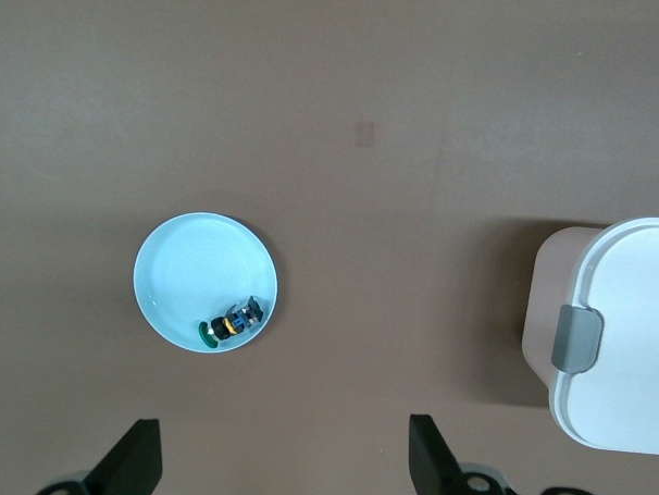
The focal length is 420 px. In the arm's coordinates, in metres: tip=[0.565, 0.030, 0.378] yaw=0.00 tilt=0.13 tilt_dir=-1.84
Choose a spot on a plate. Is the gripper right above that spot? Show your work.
Plate: pixel (200, 263)
Going straight down, the gripper lands at: (317, 249)
Gap right in the picture ≈ -0.152 m
Gap up in the picture ≈ -0.018 m
Picture right, in the arm's axes = (cos(yaw), sin(yaw)) = (cos(0.00), sin(0.00)) = (1.000, 0.000)
Picture up, in the arm's axes = (-sin(yaw), cos(yaw)) = (0.000, 1.000)
Move = gap right × picture right + gap up × picture up = -0.152 × (1.000, 0.000) + (-0.018) × (0.000, 1.000) = (-0.152, -0.018) m
Target = tip + move = (0.565, 0.030) + (-0.152, -0.018) = (0.413, 0.012) m
Distance to move = √((-0.152)² + (-0.018)²) = 0.153 m
Lined up (within 0.02 m)? 0.153 ≥ 0.02, so no
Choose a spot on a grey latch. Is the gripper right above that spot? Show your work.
Grey latch: pixel (580, 325)
Going straight down, the gripper lands at: (317, 249)
Gap right in the picture ≈ 0.247 m
Gap up in the picture ≈ -0.046 m
Picture right, in the arm's axes = (cos(yaw), sin(yaw)) = (cos(0.00), sin(0.00)) = (1.000, 0.000)
Picture up, in the arm's axes = (-sin(yaw), cos(yaw)) = (0.000, 1.000)
Move = gap right × picture right + gap up × picture up = 0.247 × (1.000, 0.000) + (-0.046) × (0.000, 1.000) = (0.247, -0.046) m
Target = tip + move = (0.565, 0.030) + (0.247, -0.046) = (0.812, -0.016) m
Distance to move = √(0.247² + (-0.046)²) = 0.251 m
Lined up (within 0.02 m)? 0.251 ≥ 0.02, so no
